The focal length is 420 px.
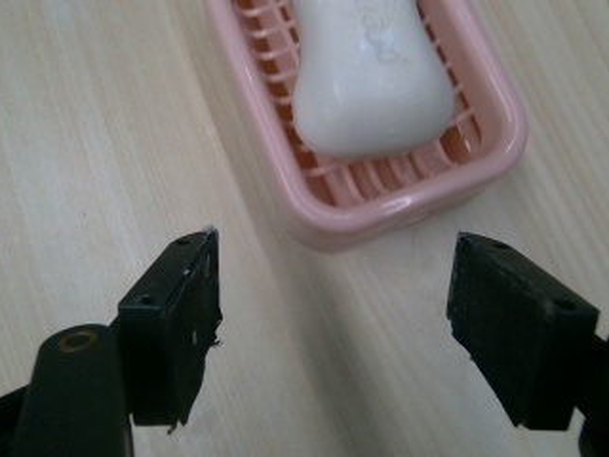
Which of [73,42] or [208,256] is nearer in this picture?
[208,256]

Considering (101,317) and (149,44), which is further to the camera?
(149,44)

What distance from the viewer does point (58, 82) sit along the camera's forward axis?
168 mm

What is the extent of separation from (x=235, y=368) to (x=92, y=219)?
0.260 ft

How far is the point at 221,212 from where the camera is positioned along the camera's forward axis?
0.160 meters

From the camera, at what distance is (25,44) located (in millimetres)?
171

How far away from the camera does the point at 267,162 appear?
135mm

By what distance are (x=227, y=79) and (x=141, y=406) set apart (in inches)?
5.37

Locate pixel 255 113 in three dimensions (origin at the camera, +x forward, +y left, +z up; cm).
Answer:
(13.4, 1.6, 3.7)

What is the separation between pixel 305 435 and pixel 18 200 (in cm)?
14.1

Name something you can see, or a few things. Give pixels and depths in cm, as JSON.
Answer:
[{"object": "soap", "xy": [372, 79], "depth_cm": 12.2}]

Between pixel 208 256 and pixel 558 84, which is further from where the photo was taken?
pixel 558 84

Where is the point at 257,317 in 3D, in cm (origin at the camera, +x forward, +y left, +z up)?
(15.4, 1.7, -3.3)

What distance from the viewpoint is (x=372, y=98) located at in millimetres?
122

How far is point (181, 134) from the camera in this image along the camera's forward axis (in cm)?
16.5

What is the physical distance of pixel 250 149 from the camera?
0.165 m

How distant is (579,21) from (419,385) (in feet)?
0.557

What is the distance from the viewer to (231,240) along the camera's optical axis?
158mm
